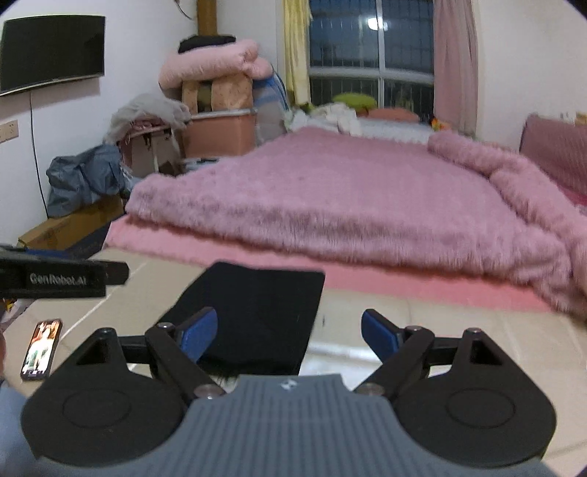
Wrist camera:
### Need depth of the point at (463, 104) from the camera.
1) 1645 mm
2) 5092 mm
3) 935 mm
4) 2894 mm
1

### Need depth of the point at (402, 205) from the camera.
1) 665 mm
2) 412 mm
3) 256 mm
1

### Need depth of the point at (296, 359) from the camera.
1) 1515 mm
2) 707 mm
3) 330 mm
3

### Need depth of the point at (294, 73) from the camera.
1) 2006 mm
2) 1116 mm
1

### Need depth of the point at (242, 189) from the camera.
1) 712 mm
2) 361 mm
1

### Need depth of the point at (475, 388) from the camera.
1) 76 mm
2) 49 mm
2

